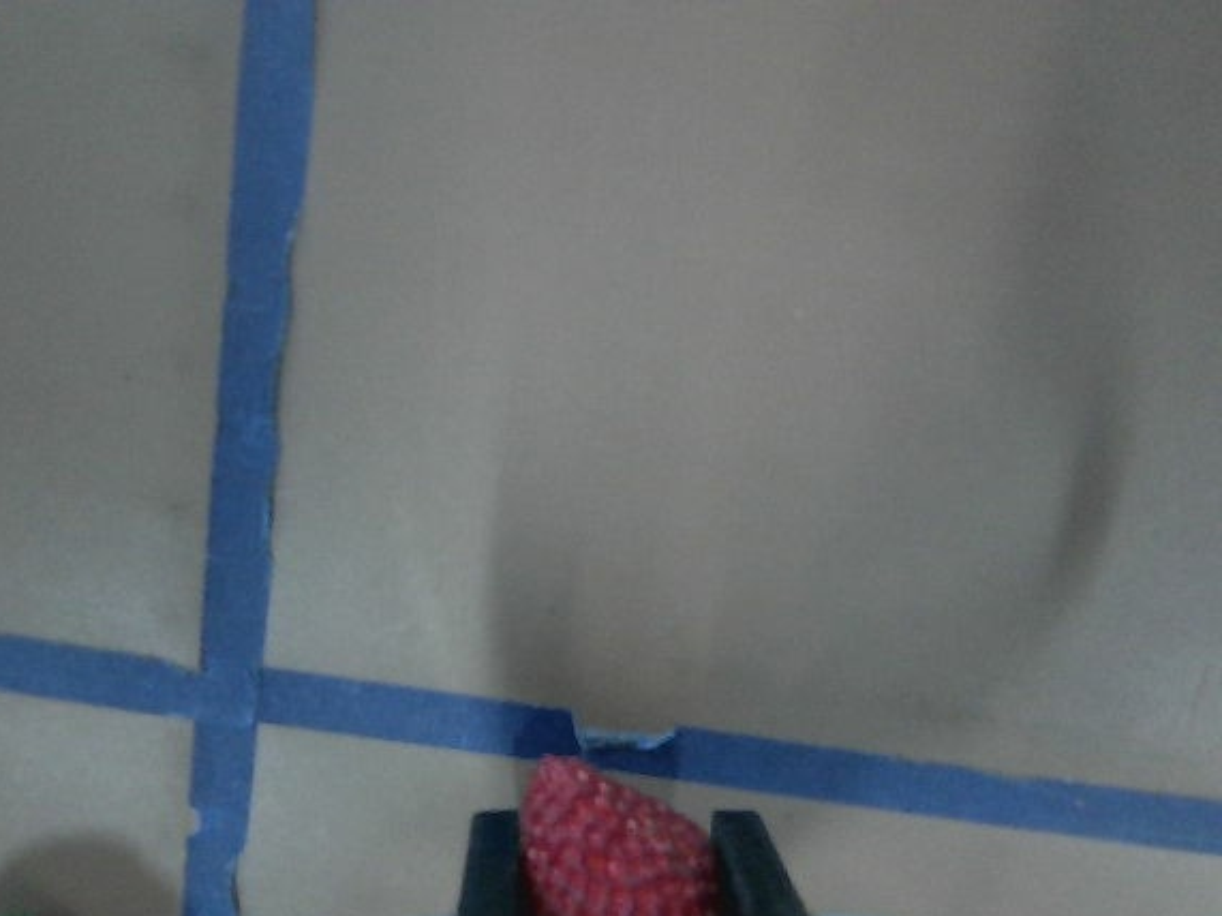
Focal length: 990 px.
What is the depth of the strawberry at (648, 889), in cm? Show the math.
Physical size ≈ 2.5 cm
Opposite edges: (529, 896), (717, 885)
Size in pixels = √((717 - 529)² + (896 - 885)²) = 188 px
Distance from the camera = focal length · physical size / size in pixels = 990 · 2.5 / 188 = 13.2 cm
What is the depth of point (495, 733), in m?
0.156
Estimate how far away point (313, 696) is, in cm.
15.5
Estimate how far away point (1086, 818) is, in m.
0.160
